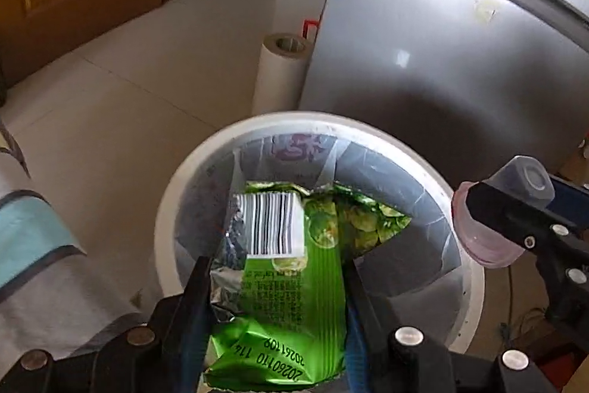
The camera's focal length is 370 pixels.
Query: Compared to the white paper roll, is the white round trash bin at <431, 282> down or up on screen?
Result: Down.
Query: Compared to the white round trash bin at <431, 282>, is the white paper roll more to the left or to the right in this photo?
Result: Left.
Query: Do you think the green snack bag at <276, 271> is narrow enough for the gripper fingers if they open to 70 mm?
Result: Yes.
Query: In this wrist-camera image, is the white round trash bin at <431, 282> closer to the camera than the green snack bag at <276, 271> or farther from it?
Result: Farther.
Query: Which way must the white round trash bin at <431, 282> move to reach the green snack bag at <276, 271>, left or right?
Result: Left.
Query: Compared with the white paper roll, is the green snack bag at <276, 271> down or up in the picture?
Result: Down.
